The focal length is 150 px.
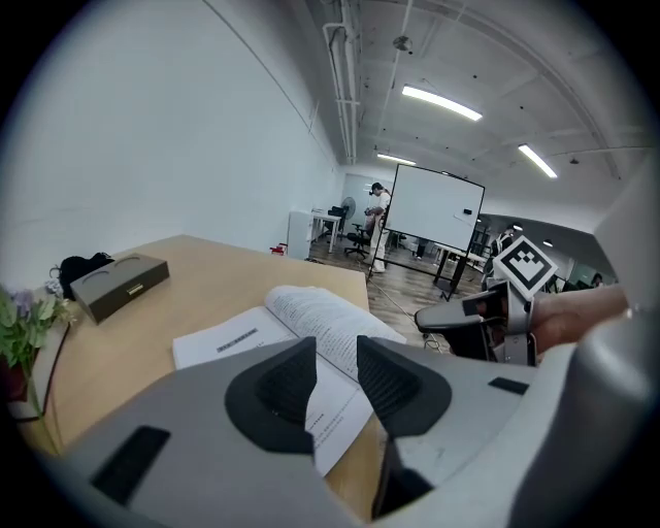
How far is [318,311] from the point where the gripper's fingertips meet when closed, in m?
0.172

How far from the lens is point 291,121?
4.800 ft

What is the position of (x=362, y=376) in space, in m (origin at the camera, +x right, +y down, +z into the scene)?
(0.019, 0.077, 0.089)

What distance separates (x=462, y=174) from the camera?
375.1 centimetres

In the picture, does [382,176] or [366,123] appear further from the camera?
[382,176]

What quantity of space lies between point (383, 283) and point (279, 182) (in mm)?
2051

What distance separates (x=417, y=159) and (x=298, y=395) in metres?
5.836

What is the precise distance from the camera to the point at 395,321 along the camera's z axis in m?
1.536

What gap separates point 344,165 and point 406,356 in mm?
5826

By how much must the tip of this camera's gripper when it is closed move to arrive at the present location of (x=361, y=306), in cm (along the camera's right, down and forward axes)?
(6.3, 6.2, 27.8)

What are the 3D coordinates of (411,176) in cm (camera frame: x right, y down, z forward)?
(101.3, -110.2, 174.7)

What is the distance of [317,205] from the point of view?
3549mm

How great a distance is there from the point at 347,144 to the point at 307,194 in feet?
7.314

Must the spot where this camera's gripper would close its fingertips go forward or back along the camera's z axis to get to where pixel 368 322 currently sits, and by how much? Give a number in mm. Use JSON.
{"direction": "forward", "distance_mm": 181}

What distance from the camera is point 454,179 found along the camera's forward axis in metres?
1.559

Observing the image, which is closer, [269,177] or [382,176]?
[269,177]

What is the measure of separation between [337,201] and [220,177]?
454.3cm

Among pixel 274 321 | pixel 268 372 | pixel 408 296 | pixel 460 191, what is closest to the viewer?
pixel 268 372

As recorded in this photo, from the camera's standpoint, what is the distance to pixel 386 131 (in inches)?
153.69

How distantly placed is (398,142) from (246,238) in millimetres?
5286

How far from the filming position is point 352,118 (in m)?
2.354

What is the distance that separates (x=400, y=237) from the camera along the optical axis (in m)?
4.320

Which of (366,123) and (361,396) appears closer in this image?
(361,396)

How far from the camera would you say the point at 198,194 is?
28.80 inches

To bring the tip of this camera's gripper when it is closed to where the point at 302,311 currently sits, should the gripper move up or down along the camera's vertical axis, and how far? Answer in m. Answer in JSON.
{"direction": "down", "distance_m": 0.036}

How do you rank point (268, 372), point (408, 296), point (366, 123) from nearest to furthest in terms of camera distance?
point (268, 372) → point (408, 296) → point (366, 123)

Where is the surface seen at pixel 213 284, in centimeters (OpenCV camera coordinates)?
(-31.5, 5.9, 34.9)
